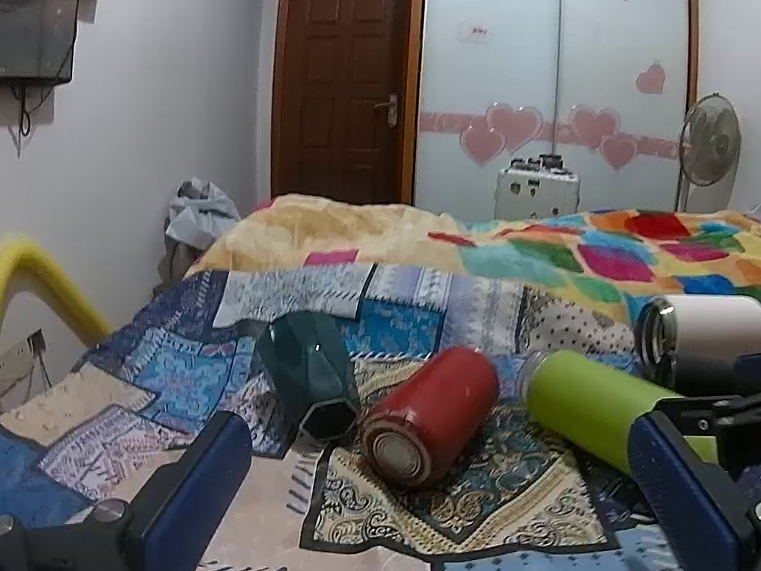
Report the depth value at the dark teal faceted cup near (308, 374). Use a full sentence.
The distance from the camera to the dark teal faceted cup near (308, 374) is 11.9 inches.
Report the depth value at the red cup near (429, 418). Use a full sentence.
The distance from the camera to the red cup near (429, 418) is 10.1 inches.
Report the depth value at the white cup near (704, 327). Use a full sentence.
The distance from the camera to the white cup near (704, 327) is 14.5 inches.
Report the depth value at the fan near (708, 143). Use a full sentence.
The distance from the camera to the fan near (708, 143) is 64.5 inches.
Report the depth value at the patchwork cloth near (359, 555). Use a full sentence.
The distance from the camera to the patchwork cloth near (359, 555) is 8.0 inches.
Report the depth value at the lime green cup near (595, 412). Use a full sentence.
The distance from the camera to the lime green cup near (595, 412) is 11.0 inches.
